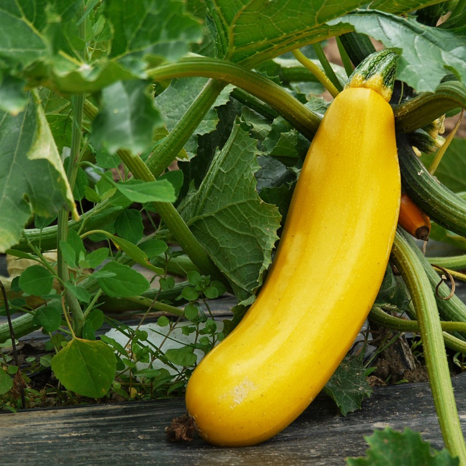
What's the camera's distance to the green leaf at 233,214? Approx. 0.60 m
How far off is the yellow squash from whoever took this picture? Approx. 0.55 m
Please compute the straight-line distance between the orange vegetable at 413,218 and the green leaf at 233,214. Approx. 0.12 m
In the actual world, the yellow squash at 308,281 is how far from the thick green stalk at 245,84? Approx. 0.13 m
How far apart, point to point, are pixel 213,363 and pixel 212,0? Approx. 0.21 m
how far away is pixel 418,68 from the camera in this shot Approx. 0.50 m
